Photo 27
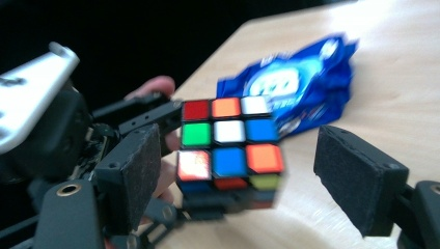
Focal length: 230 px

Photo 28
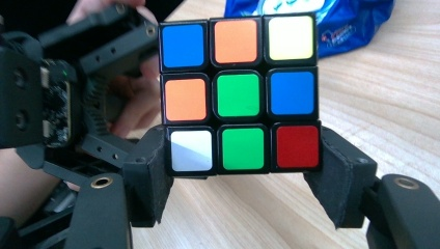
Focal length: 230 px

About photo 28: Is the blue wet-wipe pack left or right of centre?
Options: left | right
right
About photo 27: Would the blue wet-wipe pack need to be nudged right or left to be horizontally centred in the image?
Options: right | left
left
